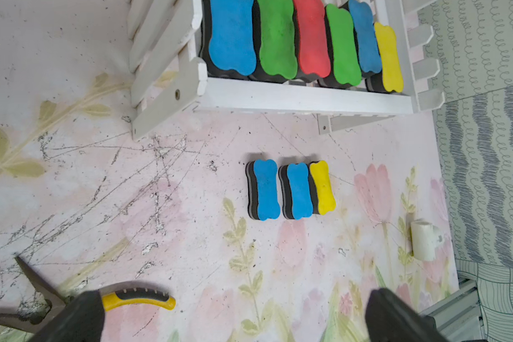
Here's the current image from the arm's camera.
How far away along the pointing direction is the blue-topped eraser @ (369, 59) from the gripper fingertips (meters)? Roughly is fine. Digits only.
0.22

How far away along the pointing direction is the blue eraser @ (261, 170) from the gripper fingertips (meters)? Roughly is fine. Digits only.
0.24

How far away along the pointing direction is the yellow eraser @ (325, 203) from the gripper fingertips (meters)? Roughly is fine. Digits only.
0.27

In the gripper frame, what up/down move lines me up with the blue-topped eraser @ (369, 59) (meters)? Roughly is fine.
up 0.04

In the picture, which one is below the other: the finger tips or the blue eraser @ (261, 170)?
the finger tips

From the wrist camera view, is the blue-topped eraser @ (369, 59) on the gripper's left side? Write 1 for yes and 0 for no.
0

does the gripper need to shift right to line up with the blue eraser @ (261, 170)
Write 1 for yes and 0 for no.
1

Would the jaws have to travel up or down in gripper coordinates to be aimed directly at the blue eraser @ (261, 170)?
down

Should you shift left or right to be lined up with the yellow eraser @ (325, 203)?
right

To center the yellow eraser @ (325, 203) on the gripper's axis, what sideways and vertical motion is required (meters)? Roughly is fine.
right 0.13 / down 0.16

